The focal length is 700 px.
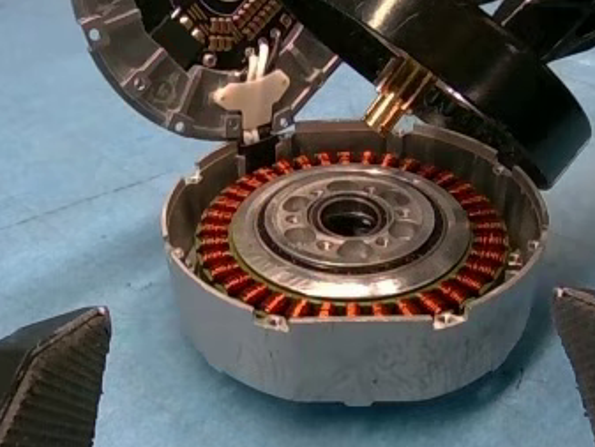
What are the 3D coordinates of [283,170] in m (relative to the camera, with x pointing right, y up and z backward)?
(-0.004, 0.015, -0.199)

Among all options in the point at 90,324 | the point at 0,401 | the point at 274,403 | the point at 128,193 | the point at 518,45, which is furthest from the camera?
the point at 128,193

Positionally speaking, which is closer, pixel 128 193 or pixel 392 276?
pixel 392 276

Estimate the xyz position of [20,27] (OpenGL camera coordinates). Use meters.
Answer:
(-0.153, 0.108, -0.375)

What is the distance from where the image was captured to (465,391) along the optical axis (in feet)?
0.557

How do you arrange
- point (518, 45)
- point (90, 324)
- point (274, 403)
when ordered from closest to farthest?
point (90, 324)
point (518, 45)
point (274, 403)

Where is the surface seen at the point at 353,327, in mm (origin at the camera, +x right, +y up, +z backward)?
(11, -21, -140)

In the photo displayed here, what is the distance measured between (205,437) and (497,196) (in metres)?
0.097

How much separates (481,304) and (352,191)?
0.184ft

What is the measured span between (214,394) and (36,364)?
0.094 metres

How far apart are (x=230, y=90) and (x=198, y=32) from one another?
1.8 cm

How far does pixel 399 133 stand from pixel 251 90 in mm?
45

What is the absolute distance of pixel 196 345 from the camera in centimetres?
16.7

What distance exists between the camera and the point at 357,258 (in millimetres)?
164

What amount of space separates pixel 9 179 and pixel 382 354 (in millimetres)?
172

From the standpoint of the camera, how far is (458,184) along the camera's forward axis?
193mm

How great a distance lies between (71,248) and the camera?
221 millimetres

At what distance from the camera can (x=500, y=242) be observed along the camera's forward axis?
0.560 ft

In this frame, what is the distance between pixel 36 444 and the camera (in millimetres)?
76

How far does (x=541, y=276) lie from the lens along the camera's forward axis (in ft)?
0.666

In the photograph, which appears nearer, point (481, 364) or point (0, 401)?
point (0, 401)

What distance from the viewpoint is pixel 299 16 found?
187mm
